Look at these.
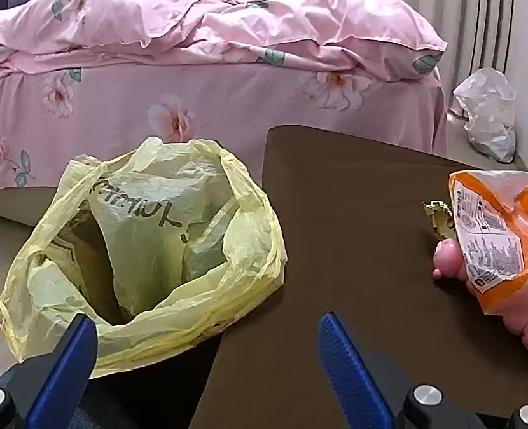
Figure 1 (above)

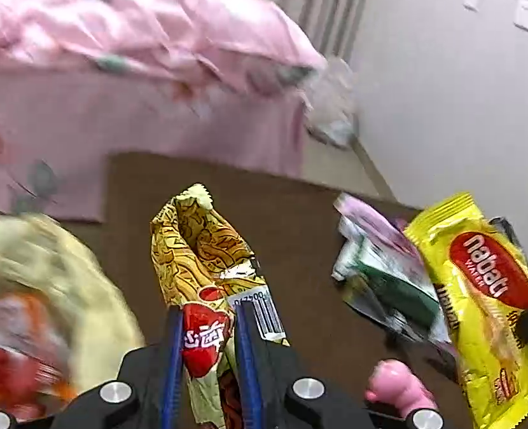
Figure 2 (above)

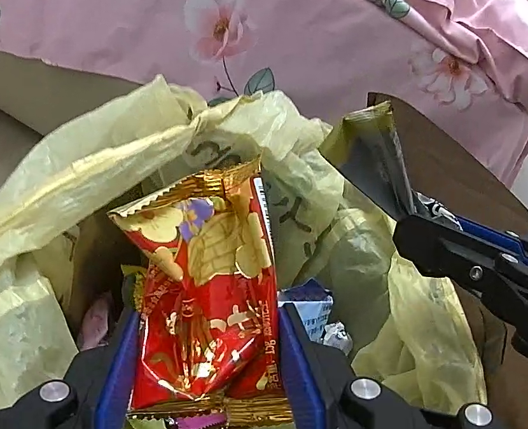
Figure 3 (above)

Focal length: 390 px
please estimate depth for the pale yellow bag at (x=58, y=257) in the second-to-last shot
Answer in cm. 29 centimetres
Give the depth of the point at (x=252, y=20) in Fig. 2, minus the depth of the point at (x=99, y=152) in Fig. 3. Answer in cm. 31 centimetres
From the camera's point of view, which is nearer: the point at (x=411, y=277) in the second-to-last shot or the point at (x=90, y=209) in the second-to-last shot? the point at (x=411, y=277) in the second-to-last shot
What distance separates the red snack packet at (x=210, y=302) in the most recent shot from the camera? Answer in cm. 11 centimetres
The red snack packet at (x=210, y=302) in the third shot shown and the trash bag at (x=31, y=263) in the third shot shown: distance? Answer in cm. 9 centimetres
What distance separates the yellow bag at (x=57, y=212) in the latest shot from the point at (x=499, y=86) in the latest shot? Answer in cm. 52 centimetres
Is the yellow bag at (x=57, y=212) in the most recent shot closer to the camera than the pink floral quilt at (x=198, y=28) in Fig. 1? yep
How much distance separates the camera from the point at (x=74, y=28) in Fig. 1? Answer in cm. 65 centimetres
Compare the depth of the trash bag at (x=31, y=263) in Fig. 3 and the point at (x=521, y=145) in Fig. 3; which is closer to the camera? the trash bag at (x=31, y=263) in Fig. 3
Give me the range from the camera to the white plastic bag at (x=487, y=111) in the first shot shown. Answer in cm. 168 centimetres
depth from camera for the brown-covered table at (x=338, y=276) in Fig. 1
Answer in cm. 31 centimetres
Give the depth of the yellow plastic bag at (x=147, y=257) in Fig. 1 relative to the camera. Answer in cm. 37 centimetres
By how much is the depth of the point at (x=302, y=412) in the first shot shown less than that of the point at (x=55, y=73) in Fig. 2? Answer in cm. 26 centimetres
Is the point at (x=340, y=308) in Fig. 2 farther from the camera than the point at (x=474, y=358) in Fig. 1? yep
